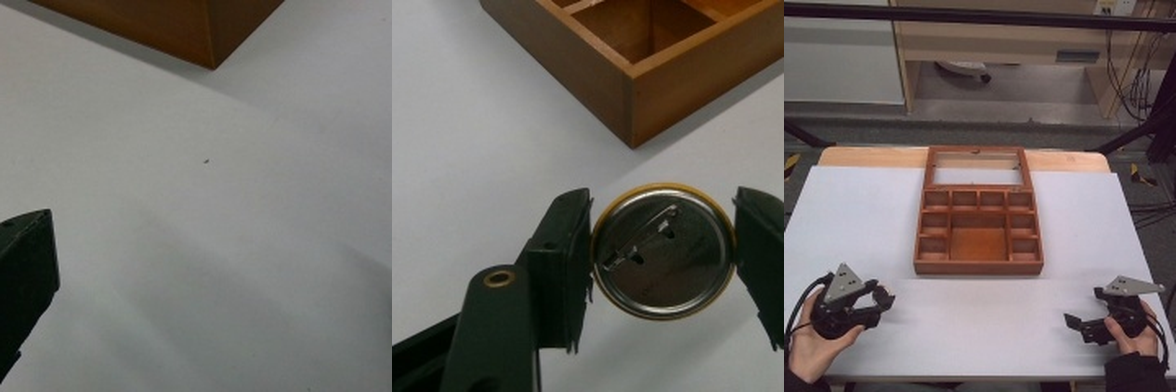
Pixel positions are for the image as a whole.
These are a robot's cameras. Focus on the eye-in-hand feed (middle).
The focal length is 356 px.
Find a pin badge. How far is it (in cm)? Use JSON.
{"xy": [662, 249], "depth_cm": 9.6}
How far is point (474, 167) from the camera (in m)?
0.198
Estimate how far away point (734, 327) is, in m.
0.151
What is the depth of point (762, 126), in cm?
21.4
